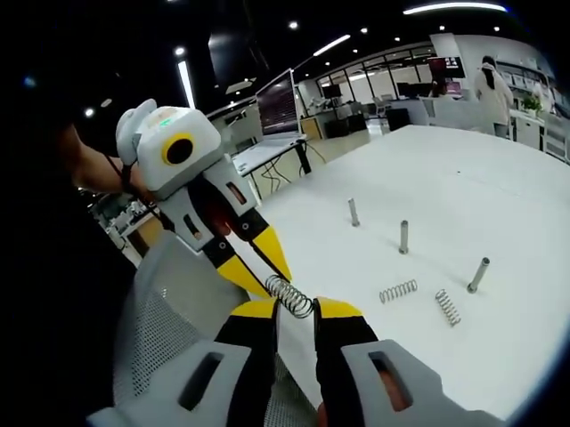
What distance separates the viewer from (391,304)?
0.658 ft

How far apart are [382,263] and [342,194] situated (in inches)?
10.22

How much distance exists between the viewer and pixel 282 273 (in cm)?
14.6

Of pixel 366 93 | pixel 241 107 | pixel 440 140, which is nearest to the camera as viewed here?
pixel 440 140

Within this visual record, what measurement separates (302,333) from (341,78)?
666.8 centimetres

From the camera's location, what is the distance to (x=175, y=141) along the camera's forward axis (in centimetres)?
10.4

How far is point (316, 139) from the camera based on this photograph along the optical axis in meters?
5.083

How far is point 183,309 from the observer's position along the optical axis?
0.708ft

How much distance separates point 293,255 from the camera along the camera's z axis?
1.158 ft

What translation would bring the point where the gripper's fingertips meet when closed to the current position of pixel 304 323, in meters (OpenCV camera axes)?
(0.012, 0.082, 0.101)

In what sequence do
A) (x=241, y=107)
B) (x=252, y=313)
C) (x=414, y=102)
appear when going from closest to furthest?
(x=252, y=313) < (x=414, y=102) < (x=241, y=107)

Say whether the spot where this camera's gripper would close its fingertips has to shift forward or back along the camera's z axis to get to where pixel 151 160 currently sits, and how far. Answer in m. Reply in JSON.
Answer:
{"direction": "back", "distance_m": 0.023}

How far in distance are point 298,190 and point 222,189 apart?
458mm

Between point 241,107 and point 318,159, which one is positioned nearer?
point 318,159

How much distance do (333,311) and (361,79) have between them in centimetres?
653.6

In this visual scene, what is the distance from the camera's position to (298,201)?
53.7 cm

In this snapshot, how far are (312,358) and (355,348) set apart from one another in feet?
0.568

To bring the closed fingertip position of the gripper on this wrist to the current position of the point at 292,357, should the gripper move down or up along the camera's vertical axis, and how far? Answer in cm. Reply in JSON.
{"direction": "down", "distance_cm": 11.3}

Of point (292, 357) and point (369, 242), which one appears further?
point (369, 242)

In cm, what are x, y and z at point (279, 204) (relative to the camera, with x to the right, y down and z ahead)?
(-4.1, -4.0, 56.9)

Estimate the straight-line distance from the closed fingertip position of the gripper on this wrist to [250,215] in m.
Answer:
0.080

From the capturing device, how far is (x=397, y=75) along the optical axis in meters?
3.733

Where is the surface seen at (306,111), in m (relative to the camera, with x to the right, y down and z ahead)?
(0.457, -3.420, 5.408)

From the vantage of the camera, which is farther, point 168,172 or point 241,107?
point 241,107

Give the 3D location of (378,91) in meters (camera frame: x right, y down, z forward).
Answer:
(2.583, -3.826, 4.343)

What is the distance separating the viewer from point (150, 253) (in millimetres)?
222

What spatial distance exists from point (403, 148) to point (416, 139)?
5.78 inches
